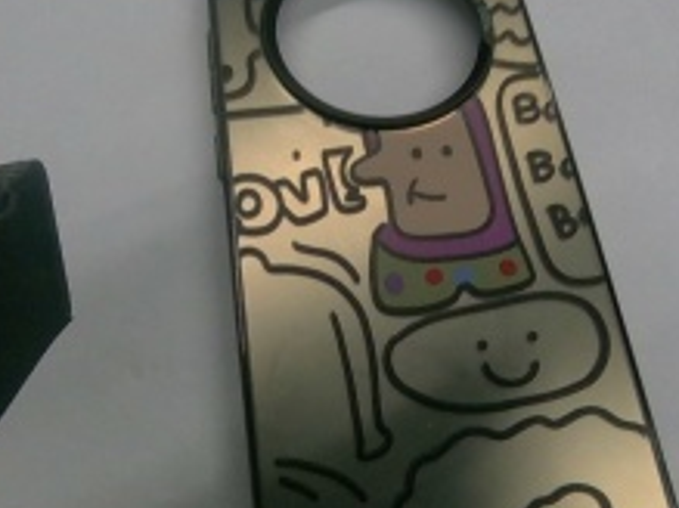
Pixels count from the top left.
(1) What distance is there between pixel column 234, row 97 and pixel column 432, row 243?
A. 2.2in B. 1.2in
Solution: A
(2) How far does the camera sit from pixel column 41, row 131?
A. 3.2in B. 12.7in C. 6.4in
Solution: C
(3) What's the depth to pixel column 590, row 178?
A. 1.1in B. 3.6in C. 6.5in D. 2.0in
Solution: C
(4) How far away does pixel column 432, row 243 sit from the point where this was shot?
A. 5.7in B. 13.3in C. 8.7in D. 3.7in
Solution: A
